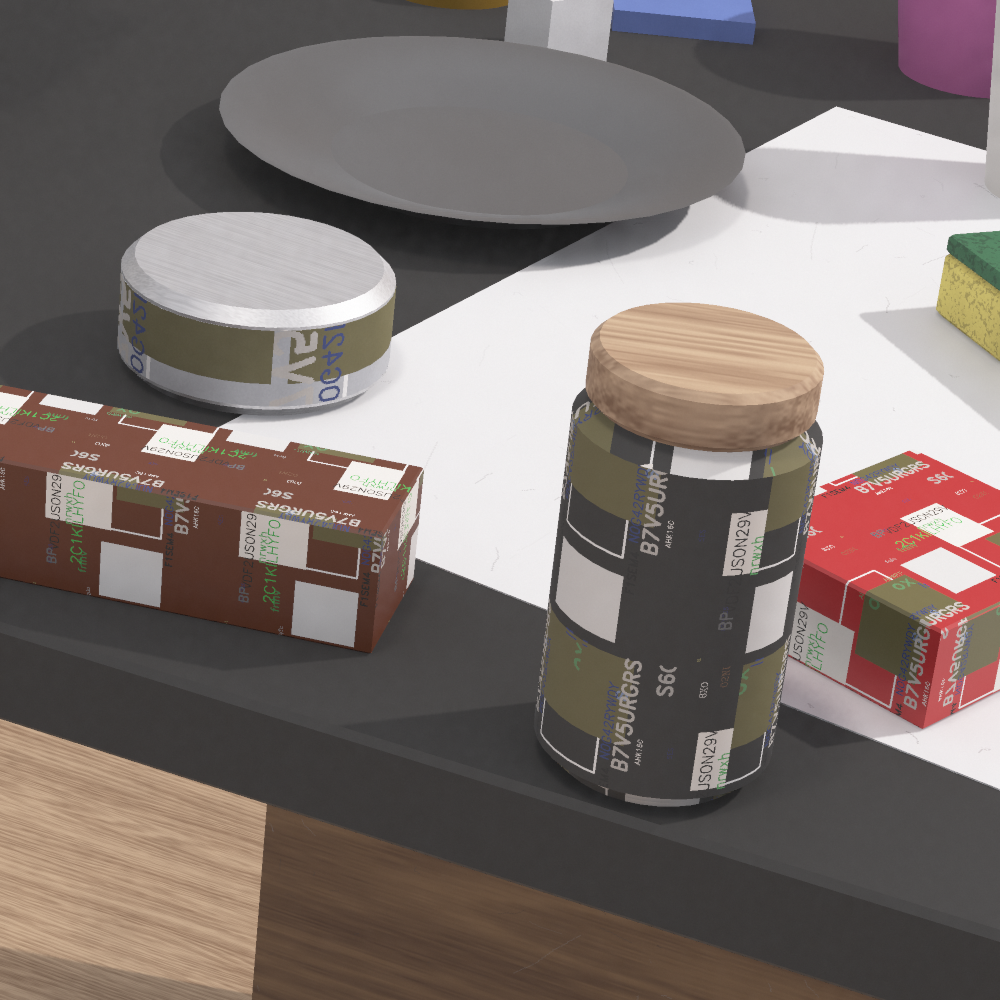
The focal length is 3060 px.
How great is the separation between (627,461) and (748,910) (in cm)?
11.8

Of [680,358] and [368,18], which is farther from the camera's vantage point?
[368,18]

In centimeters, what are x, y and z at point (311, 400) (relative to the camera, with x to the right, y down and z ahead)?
(-5.7, -3.0, 92.5)

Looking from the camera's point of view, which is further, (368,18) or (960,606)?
(368,18)

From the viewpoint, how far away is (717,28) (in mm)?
1294

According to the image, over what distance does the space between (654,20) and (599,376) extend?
60.4 centimetres

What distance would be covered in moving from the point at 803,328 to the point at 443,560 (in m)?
0.222

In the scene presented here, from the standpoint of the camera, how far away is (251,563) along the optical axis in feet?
2.631

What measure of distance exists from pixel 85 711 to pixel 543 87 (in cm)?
46.1

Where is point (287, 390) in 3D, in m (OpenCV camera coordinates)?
(-0.064, -0.033, 0.920)

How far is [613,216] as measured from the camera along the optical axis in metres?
1.056

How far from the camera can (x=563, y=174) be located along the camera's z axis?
112.4cm

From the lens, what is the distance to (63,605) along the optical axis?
0.813 meters

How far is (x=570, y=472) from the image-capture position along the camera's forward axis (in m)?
0.731

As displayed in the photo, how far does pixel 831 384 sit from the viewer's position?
99.0 cm

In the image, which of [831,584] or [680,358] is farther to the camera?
[831,584]

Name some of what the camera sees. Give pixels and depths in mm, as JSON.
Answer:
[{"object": "plate", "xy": [482, 131], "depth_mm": 1156}, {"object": "box", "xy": [903, 587], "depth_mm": 804}]

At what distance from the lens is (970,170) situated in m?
1.184
